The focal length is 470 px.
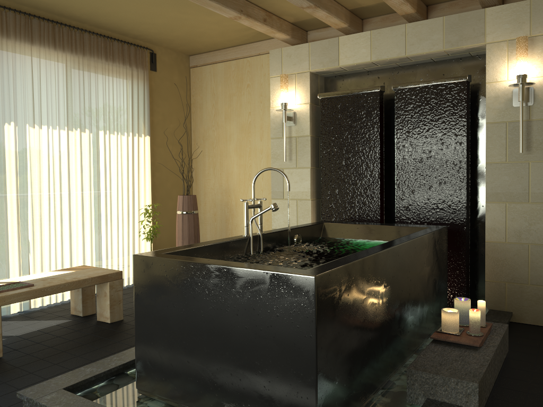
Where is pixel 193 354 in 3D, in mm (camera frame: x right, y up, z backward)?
(-368, -744, -2214)

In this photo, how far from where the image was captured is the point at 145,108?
16.9 ft

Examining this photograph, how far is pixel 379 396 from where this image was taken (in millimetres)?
2404

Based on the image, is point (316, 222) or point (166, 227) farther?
point (166, 227)

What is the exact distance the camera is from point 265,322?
1975mm

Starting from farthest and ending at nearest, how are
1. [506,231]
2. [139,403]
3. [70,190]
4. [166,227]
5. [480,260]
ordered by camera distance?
[166,227]
[70,190]
[480,260]
[506,231]
[139,403]

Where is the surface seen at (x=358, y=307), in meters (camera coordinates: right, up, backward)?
(0.40, -0.52, -2.18)

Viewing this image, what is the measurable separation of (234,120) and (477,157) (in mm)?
2672

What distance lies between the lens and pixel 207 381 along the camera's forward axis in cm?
217

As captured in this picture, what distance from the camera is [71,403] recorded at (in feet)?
7.30

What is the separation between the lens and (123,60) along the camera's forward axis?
4.92 meters

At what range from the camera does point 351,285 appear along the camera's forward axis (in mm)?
2119

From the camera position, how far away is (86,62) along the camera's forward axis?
4.55m

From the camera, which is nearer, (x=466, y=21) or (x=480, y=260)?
(x=466, y=21)

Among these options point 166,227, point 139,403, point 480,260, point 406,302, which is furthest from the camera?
point 166,227

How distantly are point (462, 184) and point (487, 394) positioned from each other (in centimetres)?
190

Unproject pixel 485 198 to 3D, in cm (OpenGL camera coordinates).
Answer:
(168, -2, -369)

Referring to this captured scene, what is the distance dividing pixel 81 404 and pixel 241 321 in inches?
35.2

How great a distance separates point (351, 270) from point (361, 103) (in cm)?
247

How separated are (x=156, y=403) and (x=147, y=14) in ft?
11.1

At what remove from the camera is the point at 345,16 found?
13.8 feet

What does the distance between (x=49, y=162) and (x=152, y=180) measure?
1.27 meters
